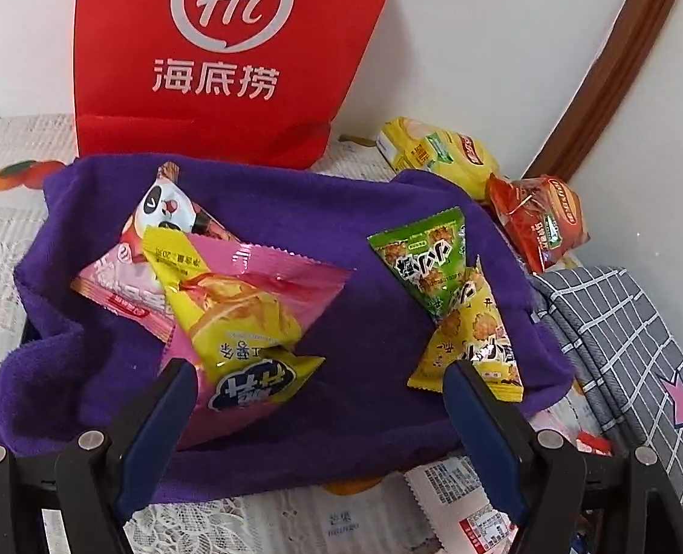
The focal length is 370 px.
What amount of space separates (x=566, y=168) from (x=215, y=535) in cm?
71.6

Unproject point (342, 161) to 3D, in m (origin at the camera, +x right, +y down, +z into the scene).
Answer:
(0.001, -0.127, 0.395)

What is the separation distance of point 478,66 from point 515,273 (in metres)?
0.311

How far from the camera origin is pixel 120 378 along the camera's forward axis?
0.526 feet

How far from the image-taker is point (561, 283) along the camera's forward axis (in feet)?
1.085

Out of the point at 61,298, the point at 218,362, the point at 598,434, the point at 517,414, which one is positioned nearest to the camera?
the point at 517,414

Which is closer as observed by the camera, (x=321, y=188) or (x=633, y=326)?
(x=321, y=188)

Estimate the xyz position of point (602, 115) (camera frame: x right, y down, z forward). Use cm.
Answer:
(45.7, -27.4, 48.4)

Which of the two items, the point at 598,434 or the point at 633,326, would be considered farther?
the point at 633,326

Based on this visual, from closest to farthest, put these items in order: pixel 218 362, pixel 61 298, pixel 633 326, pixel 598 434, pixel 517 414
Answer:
pixel 517 414 < pixel 218 362 < pixel 61 298 < pixel 598 434 < pixel 633 326

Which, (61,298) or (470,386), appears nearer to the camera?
(470,386)

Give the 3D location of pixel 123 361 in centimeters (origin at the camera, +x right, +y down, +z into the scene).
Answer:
(-11.2, 4.5, 16.7)

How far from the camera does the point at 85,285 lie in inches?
6.72

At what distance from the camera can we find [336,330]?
232mm

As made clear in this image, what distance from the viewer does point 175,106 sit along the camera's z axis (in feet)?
0.791

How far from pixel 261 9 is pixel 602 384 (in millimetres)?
405

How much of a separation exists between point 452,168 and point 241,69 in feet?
0.808

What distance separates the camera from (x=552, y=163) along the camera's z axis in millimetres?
577

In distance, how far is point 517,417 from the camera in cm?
8.1

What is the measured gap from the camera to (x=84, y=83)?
19.8 cm

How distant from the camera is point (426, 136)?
0.386 m

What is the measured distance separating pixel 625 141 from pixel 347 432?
639 mm

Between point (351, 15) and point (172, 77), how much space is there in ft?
0.458
